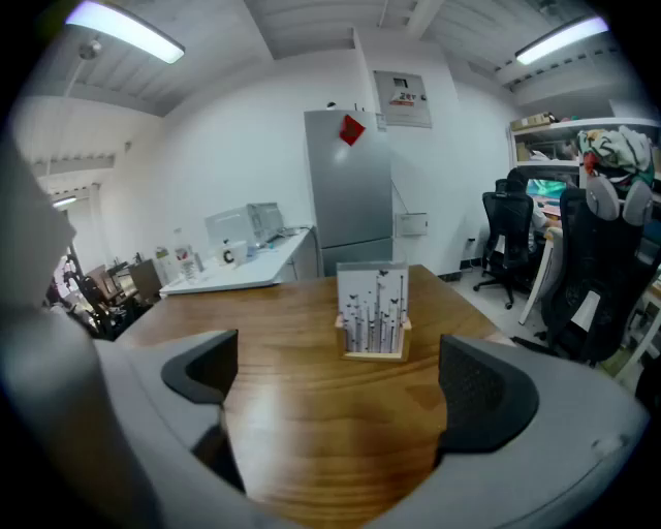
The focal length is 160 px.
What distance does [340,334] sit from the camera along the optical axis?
0.211 metres

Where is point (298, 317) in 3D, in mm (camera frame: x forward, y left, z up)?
(323, 70, -119)

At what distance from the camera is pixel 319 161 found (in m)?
0.820

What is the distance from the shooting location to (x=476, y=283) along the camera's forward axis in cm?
137.6

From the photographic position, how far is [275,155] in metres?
1.305

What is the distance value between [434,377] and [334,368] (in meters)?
0.143

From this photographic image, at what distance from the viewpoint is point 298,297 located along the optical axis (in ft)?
1.318

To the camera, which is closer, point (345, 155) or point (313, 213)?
point (345, 155)

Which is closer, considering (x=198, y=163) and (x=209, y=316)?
(x=209, y=316)

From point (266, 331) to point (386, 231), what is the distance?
978 mm

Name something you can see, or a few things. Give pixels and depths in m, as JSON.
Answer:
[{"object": "card holder", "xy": [374, 311], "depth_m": 0.202}]

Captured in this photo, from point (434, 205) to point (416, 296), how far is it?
1.428 meters

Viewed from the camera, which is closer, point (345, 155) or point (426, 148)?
point (345, 155)

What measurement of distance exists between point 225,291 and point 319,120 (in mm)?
1022

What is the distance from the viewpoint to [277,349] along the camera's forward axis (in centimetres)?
24.6

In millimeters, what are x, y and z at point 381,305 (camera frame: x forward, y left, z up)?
(199, -67, -57)

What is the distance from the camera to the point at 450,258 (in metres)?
1.514

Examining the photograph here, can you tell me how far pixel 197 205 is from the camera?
146.5 cm
